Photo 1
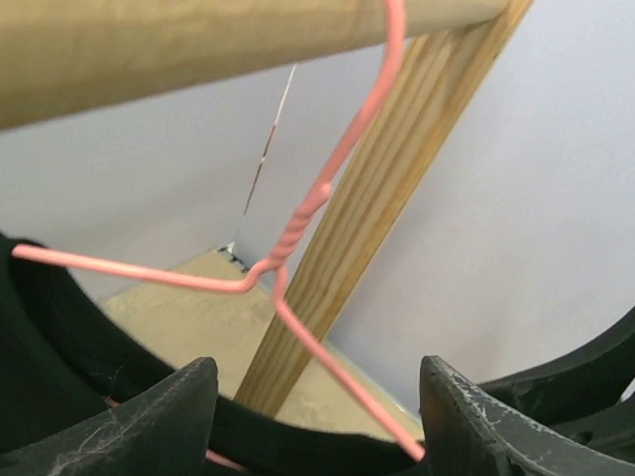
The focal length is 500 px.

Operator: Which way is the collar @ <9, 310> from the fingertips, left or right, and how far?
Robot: Left: 12.6 cm.
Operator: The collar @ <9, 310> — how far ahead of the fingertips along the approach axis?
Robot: 4.4 cm.
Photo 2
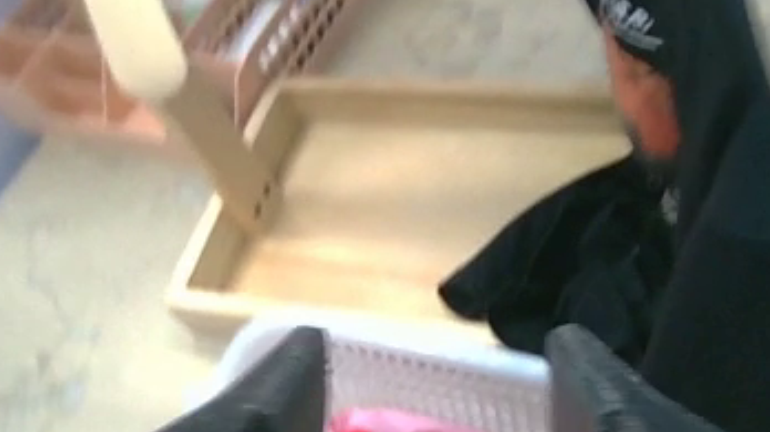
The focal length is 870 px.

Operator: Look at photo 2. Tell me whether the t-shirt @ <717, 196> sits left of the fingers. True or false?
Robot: False.
